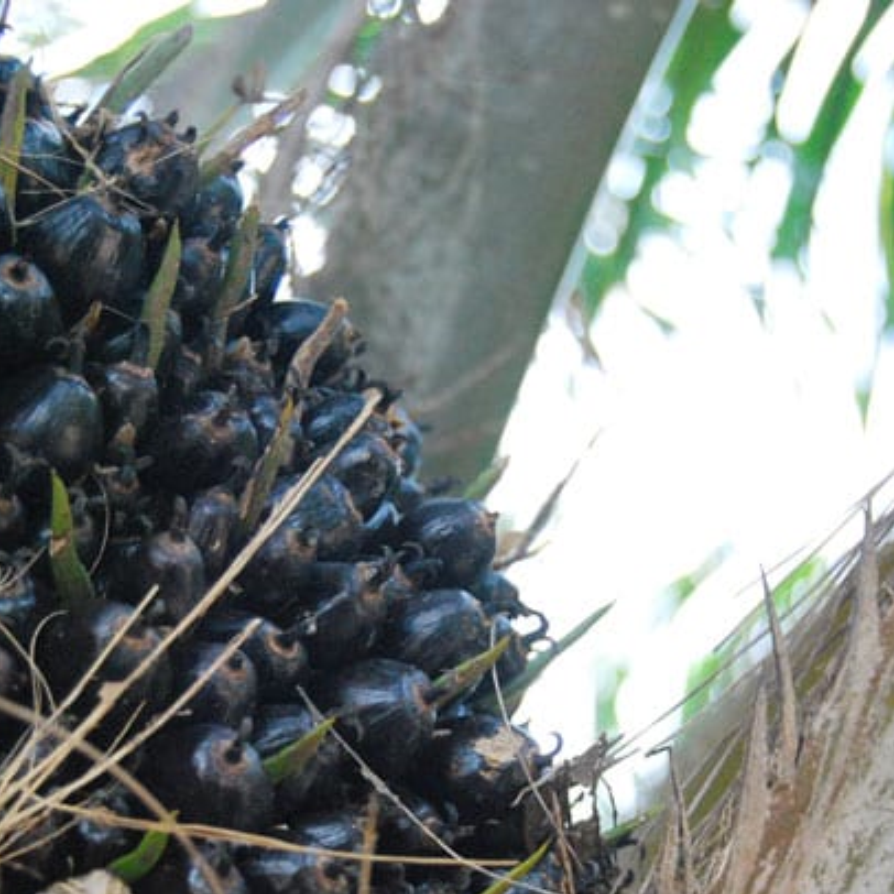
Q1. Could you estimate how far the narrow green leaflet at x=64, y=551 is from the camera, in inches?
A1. 31.3

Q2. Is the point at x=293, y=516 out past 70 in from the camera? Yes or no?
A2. no

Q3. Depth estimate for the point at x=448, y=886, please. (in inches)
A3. 33.8

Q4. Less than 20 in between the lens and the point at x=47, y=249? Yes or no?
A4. no

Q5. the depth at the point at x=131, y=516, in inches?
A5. 33.1

